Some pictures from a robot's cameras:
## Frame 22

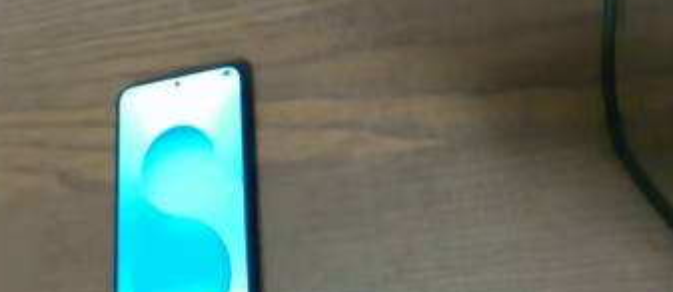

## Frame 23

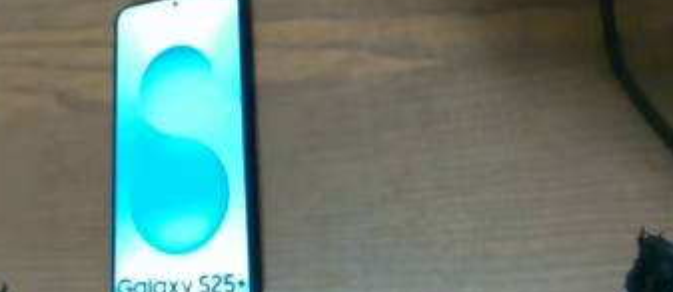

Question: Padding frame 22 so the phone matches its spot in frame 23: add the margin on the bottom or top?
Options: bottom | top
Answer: bottom

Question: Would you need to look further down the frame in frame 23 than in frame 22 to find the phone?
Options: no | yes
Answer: no

